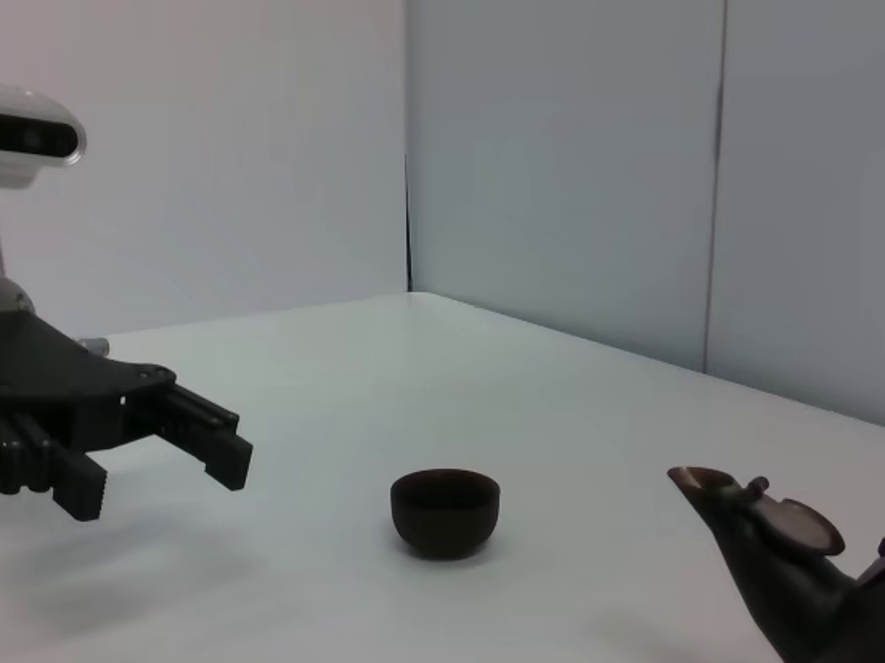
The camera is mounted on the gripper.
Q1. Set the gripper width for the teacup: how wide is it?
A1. About 4.9 cm across.

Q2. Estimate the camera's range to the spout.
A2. Roughly 29.1 cm.

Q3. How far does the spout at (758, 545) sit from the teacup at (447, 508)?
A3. Estimated: 19.2 cm.

